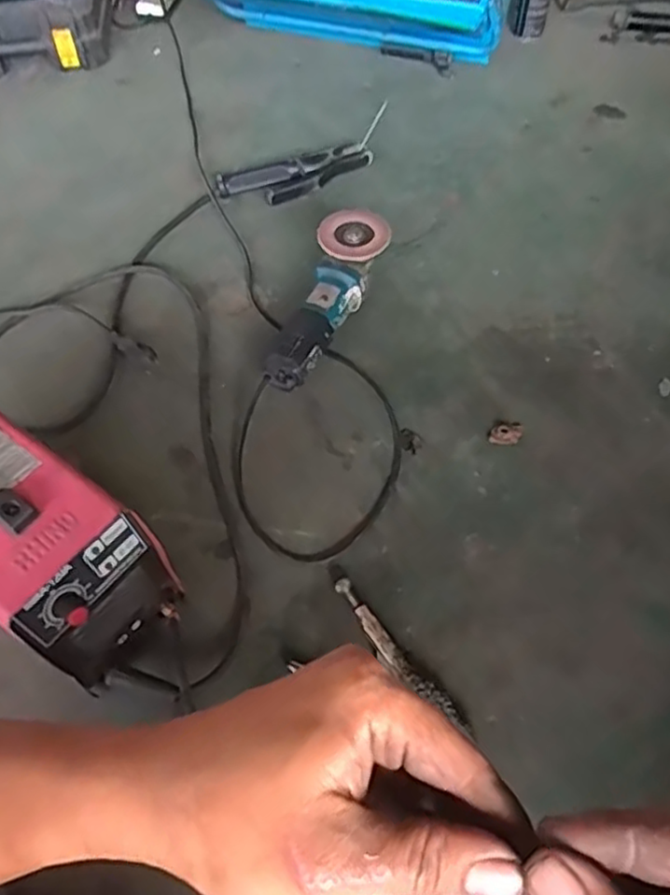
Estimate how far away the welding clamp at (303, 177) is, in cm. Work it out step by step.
Endpoints: (219, 197), (373, 159)
Actual span ≈ 26.4 cm
Span in pixels = √((373 - 219)² + (197 - 159)²) = 159 px
Focal length ≈ 670 px
Distance from the camera = focal length × actual span / span in pixels = 670 × 26.4 / 159 = 111.2 cm
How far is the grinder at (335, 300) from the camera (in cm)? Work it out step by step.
Endpoints: (364, 210), (283, 391)
Actual span ≈ 27.0 cm
Span in pixels = √((364 - 283)² + (391 - 210)²) = 198 px
Distance from the camera = focal length × actual span / span in pixels = 670 × 27.0 / 198 = 91.4 cm
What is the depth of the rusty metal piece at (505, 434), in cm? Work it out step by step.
Endpoints: (487, 433), (522, 433)
Actual span ≈ 4.4 cm
Span in pixels = 522 - 487 = 35 px
Distance from the camera = focal length × actual span / span in pixels = 670 × 4.4 / 35 = 84.2 cm
